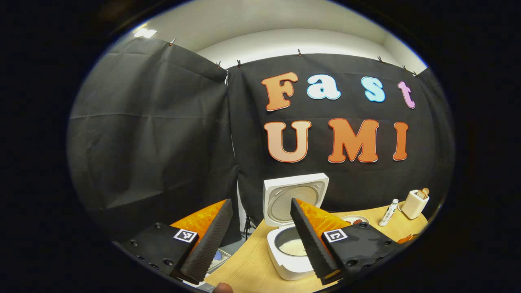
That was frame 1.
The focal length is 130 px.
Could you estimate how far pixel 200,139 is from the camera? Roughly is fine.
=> 711 mm
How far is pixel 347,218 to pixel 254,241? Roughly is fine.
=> 517 mm
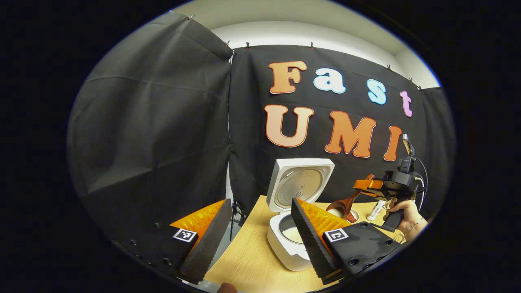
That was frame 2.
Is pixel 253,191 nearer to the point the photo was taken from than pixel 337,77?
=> nope
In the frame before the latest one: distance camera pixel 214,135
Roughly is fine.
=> 816 mm
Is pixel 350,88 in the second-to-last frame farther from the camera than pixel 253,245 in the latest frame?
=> yep
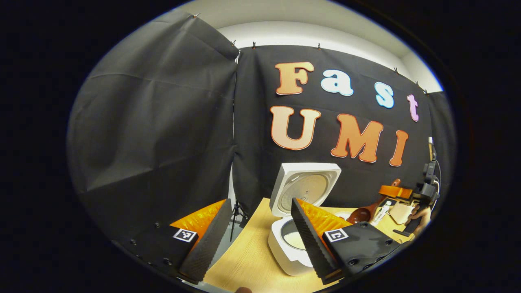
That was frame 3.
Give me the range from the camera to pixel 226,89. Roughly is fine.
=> 744 mm
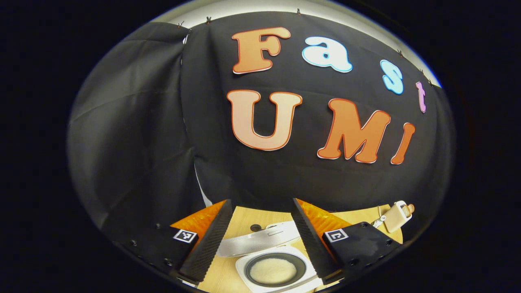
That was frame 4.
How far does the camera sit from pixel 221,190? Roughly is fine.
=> 794 mm
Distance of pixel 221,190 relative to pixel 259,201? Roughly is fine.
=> 268 mm
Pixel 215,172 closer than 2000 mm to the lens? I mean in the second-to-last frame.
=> yep
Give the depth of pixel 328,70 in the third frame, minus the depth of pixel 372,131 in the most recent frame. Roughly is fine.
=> 171 mm
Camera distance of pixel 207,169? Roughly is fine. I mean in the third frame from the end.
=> 756 mm
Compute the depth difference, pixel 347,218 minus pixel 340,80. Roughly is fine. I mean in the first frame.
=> -107 mm
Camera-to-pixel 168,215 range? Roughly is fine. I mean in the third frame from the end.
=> 462 mm
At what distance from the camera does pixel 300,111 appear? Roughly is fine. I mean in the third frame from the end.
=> 704 mm
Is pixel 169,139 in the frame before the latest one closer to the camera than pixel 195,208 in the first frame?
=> yep
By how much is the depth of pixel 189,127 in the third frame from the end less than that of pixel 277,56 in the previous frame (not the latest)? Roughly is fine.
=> 97 mm
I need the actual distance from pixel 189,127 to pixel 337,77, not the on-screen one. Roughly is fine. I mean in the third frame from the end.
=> 921 mm
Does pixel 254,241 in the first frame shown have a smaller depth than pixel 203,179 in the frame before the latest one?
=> yep
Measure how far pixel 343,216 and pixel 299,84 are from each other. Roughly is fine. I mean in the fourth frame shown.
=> 867 mm
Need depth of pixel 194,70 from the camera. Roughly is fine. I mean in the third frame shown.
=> 470 mm
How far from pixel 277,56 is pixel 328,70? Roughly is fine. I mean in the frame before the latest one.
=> 355 mm
